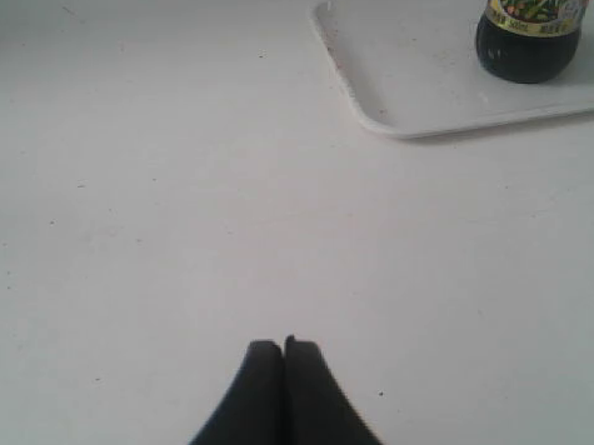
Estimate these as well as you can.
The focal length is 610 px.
<question>Find the tray and give the pixel.</question>
<answer>column 415, row 61</answer>
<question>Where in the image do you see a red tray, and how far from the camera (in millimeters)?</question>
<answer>I can't find the red tray in this picture.</answer>
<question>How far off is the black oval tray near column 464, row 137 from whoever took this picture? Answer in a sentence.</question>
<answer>This image doesn't seem to have a black oval tray in it.</answer>
